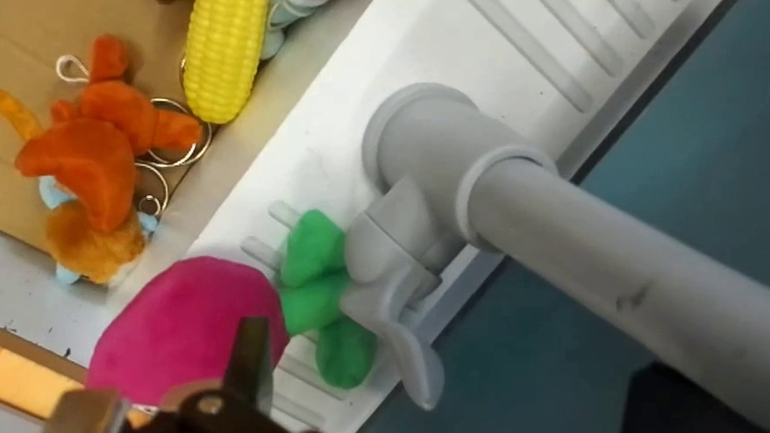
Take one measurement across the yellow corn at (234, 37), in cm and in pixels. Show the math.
Real size ≈ 3.2 cm
Edge pixels: (188, 29), (261, 43)
Size in pixels = √((261 − 188)² + (43 − 29)²) = 74 px
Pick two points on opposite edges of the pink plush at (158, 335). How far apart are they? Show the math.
Real size ≈ 7.0 cm
Edge pixels: (92, 358), (278, 296)
Size in pixels = √((278 − 92)² + (358 − 296)²) = 196 px
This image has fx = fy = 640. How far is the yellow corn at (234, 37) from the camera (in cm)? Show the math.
Depth = focal length × real size ÷ size in pixels = 640 × 3.2 ÷ 74 = 27.7 cm
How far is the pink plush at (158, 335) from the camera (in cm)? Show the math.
Depth = focal length × real size ÷ size in pixels = 640 × 7.0 ÷ 196 = 22.9 cm
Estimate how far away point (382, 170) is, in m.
0.244
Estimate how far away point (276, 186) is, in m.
0.253
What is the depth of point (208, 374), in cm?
23.0
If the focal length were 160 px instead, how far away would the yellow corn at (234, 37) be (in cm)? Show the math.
Depth = focal length × real size ÷ size in pixels = 160 × 3.2 ÷ 74 = 6.9 cm
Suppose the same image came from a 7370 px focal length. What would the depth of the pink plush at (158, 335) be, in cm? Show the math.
Depth = focal length × real size ÷ size in pixels = 7370 × 7.0 ÷ 196 = 263.2 cm
